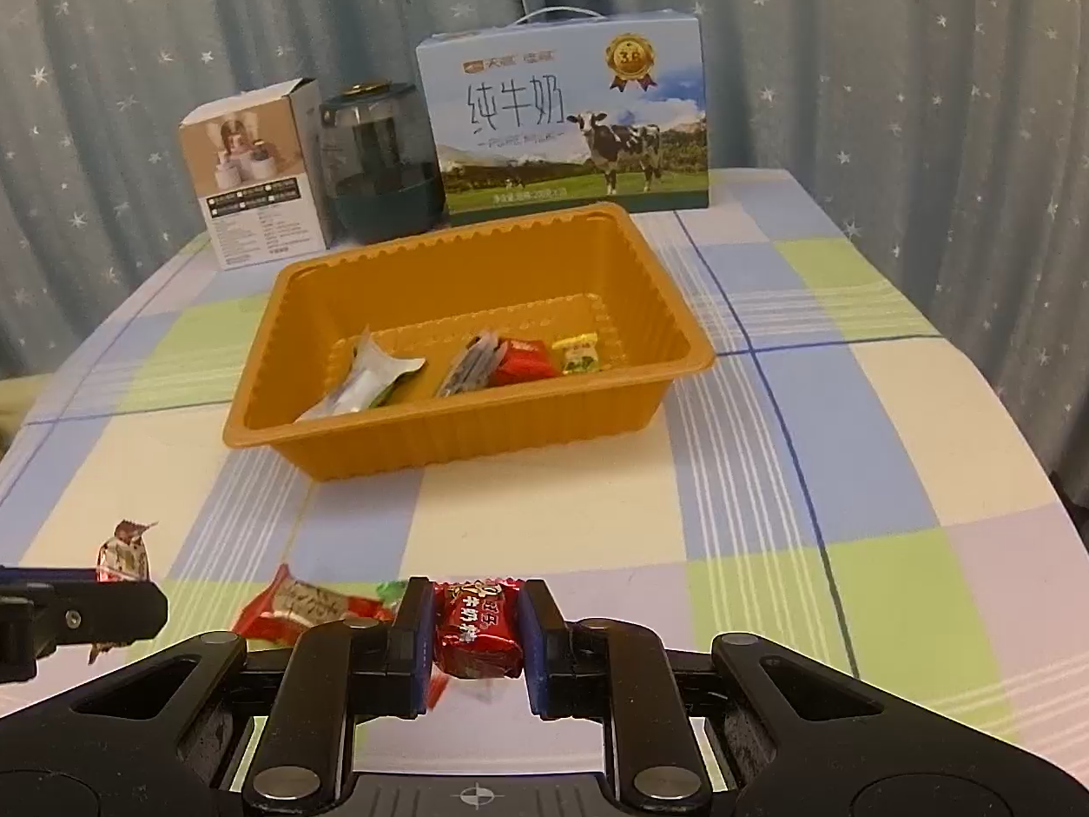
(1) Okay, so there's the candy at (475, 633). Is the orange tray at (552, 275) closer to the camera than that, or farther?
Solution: farther
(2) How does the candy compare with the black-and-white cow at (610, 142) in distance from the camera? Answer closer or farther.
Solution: closer
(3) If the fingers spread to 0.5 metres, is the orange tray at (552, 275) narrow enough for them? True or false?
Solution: true
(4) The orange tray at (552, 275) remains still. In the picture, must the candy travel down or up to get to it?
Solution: up
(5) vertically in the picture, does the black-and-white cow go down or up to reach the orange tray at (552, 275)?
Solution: down
